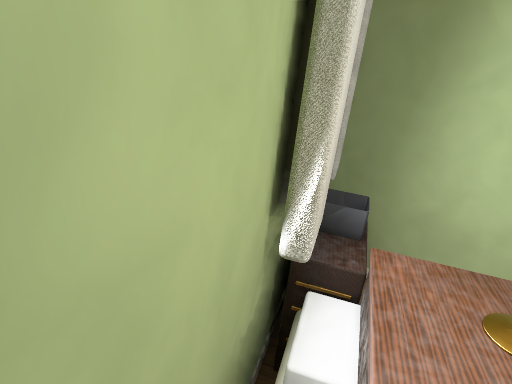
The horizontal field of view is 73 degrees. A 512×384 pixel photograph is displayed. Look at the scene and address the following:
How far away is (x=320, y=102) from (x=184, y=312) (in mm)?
707

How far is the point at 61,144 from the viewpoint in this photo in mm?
300

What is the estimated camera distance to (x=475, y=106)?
7.101 ft

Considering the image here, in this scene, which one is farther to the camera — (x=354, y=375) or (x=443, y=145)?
(x=443, y=145)

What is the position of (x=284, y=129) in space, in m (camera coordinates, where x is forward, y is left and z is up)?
(1.224, -0.101, 0.222)

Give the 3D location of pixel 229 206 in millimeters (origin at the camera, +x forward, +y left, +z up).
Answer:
(797, 61, -34)

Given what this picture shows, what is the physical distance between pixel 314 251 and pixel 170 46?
53.29 inches

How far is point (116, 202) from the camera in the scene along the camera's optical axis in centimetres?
39.1

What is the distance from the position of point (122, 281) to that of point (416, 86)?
2297 mm

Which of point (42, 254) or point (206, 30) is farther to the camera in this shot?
point (206, 30)

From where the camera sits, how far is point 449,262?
8.360ft

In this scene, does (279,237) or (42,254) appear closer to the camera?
(42,254)

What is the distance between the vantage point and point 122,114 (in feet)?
1.211

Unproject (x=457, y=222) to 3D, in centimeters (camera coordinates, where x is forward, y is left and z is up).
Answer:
(243.5, -142.3, -21.5)

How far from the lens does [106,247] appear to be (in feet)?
1.281

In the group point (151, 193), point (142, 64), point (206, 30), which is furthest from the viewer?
point (206, 30)

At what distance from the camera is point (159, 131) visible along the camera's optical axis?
1.462 ft

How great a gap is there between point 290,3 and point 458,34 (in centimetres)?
164.3

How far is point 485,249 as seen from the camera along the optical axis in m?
2.440

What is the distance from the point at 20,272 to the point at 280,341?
1.694m

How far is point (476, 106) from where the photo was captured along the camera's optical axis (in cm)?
216.3

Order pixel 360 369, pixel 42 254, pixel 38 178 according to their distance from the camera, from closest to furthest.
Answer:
pixel 38 178 → pixel 42 254 → pixel 360 369

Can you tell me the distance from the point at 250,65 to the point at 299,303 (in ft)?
4.139
